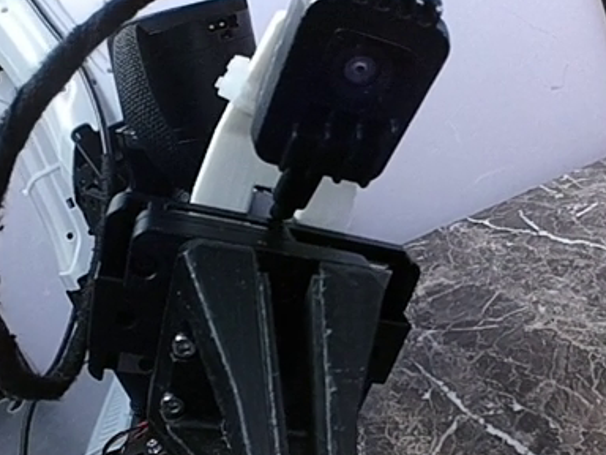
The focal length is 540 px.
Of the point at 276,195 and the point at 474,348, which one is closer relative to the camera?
the point at 276,195

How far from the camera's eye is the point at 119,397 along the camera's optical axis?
21.49 inches

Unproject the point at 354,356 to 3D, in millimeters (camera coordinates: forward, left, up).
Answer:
(130, -13, -32)

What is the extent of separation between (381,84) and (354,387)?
71 millimetres

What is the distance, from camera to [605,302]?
1.260 ft

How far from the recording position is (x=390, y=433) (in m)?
0.345

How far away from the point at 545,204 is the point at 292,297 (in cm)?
55.8

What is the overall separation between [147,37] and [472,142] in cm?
60.5

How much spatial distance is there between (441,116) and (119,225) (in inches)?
24.55

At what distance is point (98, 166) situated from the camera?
0.276 meters

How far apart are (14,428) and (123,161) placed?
1.599 ft

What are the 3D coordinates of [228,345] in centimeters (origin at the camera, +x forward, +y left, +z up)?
(12.1, 1.7, -2.7)

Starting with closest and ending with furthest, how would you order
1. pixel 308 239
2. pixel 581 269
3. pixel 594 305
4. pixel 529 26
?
pixel 308 239 < pixel 594 305 < pixel 581 269 < pixel 529 26

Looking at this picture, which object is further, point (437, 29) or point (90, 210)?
point (90, 210)

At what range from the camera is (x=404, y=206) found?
722 mm

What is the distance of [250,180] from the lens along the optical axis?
0.166 m

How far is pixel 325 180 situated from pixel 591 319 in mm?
309

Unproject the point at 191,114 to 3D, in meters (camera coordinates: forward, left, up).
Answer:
(0.207, 0.044, 0.045)

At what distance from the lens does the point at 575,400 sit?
301 mm

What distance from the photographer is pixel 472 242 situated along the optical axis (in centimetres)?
59.3

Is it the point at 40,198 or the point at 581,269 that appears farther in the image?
the point at 581,269

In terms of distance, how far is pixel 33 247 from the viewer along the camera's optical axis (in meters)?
0.655

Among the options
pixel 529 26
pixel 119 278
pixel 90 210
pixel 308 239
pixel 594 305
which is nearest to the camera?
pixel 119 278
